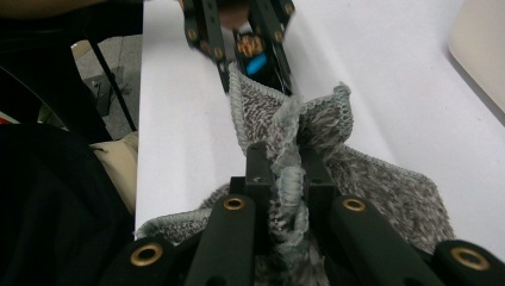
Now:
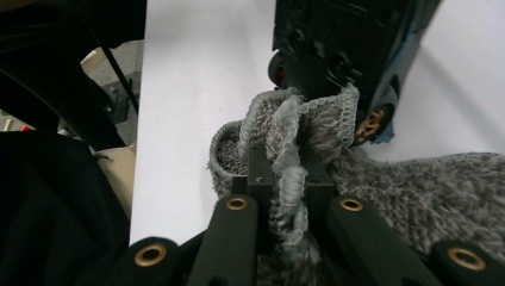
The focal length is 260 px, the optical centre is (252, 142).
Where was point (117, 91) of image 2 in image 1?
[99, 85]
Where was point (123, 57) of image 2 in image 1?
[105, 52]
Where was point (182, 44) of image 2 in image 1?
[174, 55]
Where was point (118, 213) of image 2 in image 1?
[116, 197]
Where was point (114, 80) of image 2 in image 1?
[96, 74]
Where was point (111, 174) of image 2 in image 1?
[106, 164]
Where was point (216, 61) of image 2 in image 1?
[203, 72]
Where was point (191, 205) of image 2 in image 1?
[183, 184]
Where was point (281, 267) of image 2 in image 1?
on the gripper
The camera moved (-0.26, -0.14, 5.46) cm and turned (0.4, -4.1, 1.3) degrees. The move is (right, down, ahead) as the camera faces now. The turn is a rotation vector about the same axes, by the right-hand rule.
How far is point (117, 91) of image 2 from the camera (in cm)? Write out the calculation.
Match in image 1: (99, 85)
Lens distortion: small
Corrected for the turn = (99, 85) rotated by (-0.4, 4.1, -1.3) degrees = (122, 92)
Shift in x = 122 - 117 = 5 px, too small to triangulate
Depth ~ 132.7 cm
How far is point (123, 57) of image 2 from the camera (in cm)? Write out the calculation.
Match in image 1: (105, 52)
Lens distortion: small
Corrected for the turn = (105, 52) rotated by (-0.4, 4.1, -1.3) degrees = (127, 60)
Shift in x = 127 - 123 = 4 px, too small to triangulate
Depth ~ 155.1 cm
